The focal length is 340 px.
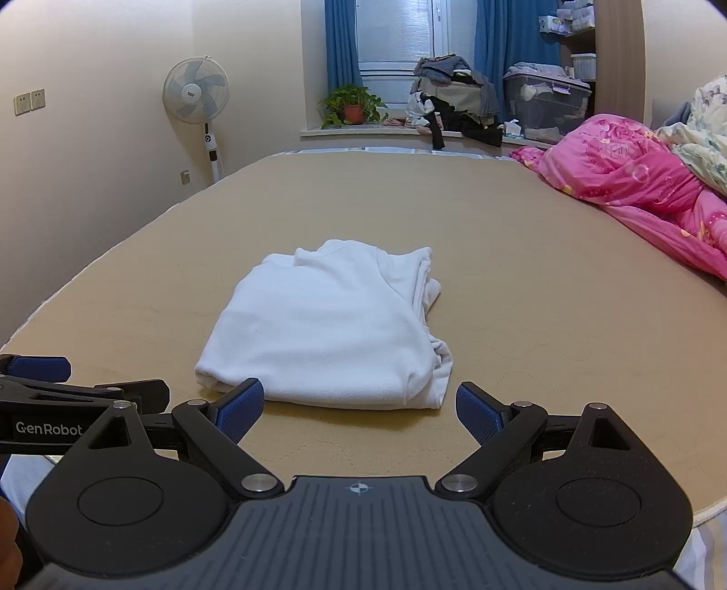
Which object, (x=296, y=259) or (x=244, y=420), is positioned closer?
(x=244, y=420)

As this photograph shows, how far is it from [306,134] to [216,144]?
0.588 meters

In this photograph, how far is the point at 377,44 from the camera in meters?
2.091

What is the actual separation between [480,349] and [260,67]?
2.207 meters

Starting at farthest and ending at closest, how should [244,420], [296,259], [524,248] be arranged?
[524,248] → [296,259] → [244,420]

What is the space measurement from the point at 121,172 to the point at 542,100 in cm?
250.8

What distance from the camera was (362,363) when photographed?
0.290 meters

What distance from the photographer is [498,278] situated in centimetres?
49.4

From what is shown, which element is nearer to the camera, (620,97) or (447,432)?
(447,432)

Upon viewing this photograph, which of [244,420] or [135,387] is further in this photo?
[135,387]

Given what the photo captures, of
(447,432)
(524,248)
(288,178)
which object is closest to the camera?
(447,432)

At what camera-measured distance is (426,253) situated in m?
0.437

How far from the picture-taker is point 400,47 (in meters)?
2.089

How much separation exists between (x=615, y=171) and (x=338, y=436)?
106.8 centimetres

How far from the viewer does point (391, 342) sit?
300 mm

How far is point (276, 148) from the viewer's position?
200.3 cm

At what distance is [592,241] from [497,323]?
18.39 inches

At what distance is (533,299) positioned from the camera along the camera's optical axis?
17.52 inches

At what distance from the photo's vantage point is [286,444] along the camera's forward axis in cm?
26.3

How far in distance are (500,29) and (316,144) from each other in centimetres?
172.0

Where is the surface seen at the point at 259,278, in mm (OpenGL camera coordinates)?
(-125, 34, -397)

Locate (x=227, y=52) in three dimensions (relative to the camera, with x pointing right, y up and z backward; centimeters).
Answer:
(-88.0, 165.6, -162.8)

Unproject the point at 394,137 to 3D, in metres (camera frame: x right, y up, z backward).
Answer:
(0.197, 1.055, -1.939)
